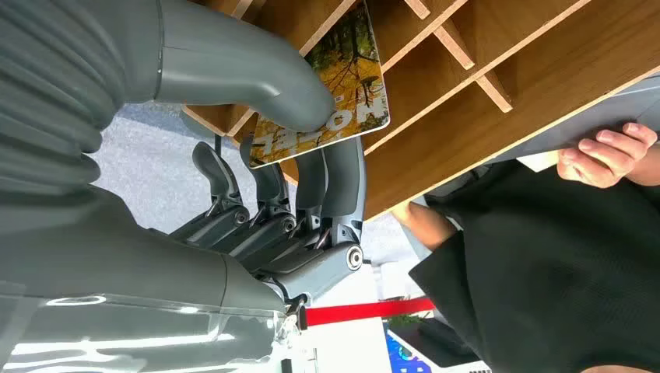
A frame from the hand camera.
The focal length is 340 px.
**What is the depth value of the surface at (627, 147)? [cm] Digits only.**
40.0

